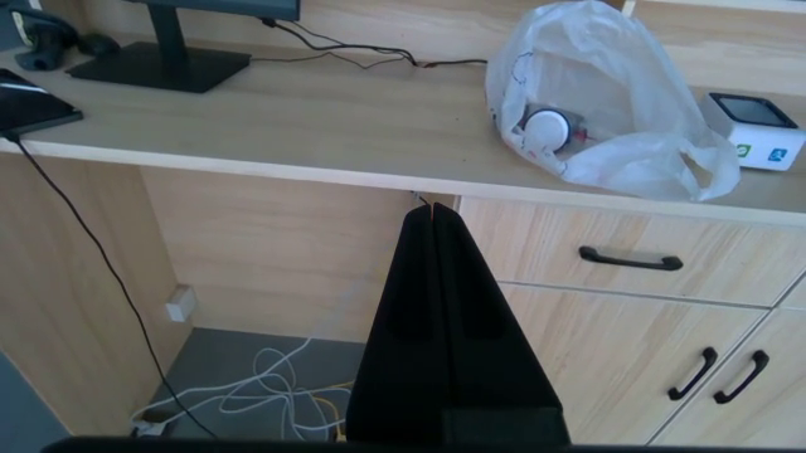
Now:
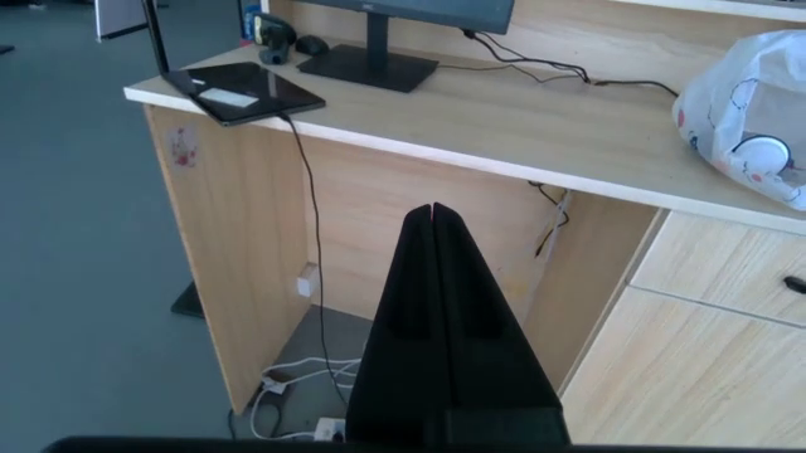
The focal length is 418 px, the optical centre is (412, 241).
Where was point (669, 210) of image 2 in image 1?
[460, 197]
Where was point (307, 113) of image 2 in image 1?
[51, 130]
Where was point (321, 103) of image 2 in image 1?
[76, 116]
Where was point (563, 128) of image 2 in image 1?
[368, 118]
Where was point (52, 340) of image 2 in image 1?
out of view
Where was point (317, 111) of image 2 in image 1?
[68, 126]
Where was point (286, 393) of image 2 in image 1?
[166, 433]
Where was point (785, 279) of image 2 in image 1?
[579, 250]
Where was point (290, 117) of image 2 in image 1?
[20, 137]
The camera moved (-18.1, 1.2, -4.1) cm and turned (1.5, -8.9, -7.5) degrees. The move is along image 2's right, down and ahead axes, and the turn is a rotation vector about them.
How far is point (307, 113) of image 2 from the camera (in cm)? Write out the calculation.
Same point in image 1: (51, 130)
Lens distortion: too large to triangulate
Depth by eye: about 60.0 cm
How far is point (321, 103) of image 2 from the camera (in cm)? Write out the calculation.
Same point in image 1: (76, 116)
Lens distortion: too large to triangulate
Depth by eye: about 62.3 cm
